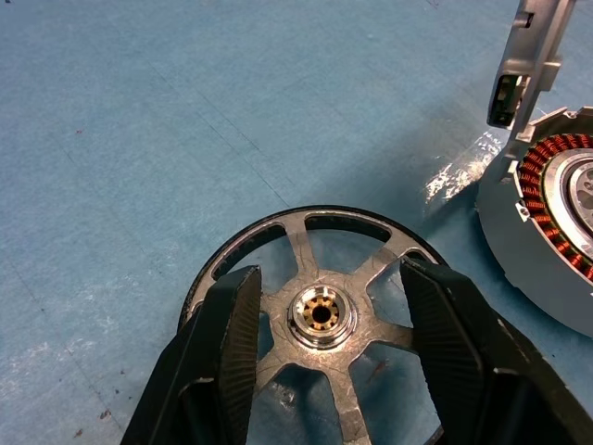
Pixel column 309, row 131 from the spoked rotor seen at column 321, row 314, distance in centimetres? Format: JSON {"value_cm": 9.0}
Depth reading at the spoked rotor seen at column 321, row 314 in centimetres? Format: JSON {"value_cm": 11.0}
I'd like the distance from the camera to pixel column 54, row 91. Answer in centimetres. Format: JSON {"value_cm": 15.9}
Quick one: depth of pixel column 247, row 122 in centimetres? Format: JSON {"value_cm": 16.4}
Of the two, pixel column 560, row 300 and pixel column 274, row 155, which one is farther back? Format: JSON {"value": "pixel column 274, row 155"}
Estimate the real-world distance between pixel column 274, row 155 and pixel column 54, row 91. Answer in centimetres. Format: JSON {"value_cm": 10.3}
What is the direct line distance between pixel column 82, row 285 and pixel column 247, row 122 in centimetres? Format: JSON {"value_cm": 9.3}
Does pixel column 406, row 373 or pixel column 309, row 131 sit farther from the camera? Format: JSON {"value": "pixel column 309, row 131"}
